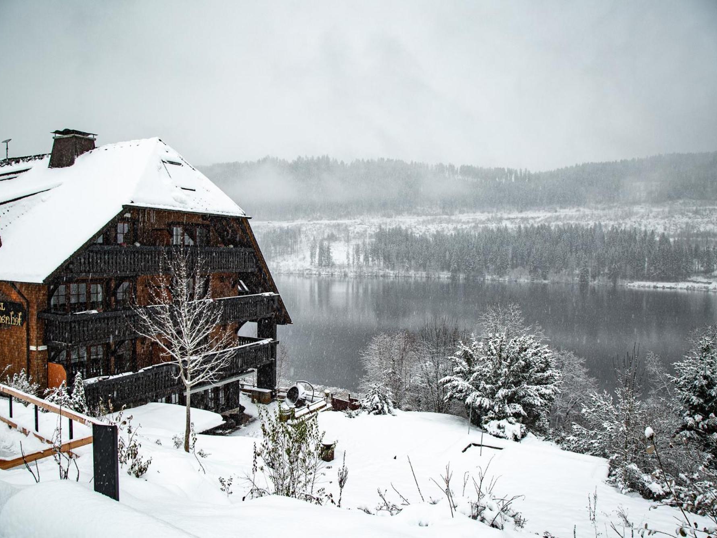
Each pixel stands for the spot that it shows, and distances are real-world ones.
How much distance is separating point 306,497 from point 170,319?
11.6 m

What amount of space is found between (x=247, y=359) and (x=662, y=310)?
261ft

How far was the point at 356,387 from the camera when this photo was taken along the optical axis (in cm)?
4050

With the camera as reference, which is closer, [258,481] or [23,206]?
[258,481]

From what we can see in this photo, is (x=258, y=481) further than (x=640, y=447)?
No

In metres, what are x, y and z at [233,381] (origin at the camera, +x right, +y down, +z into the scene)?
(-5.80, 5.21, 20.55)

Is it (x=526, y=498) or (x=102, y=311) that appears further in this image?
(x=102, y=311)

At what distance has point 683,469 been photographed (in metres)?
16.4

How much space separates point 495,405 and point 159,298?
16473 mm

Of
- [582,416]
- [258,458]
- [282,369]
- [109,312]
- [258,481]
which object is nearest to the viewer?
[258,481]

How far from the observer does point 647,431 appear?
433cm

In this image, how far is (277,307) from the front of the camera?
71.6 feet

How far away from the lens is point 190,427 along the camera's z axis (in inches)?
481

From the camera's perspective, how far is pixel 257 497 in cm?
688

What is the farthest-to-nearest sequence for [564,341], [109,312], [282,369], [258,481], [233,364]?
1. [564,341]
2. [282,369]
3. [233,364]
4. [109,312]
5. [258,481]

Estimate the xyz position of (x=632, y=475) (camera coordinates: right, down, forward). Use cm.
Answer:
(823, 618, 1325)

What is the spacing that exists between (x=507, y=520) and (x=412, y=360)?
3686cm

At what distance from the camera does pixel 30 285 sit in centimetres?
1442

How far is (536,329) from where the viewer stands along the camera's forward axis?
51.1 m

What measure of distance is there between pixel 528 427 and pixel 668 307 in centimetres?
7206

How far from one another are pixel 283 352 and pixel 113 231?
102 feet

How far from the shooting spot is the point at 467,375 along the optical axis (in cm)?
2523

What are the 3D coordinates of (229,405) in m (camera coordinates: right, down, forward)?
(-6.01, 6.37, 20.68)
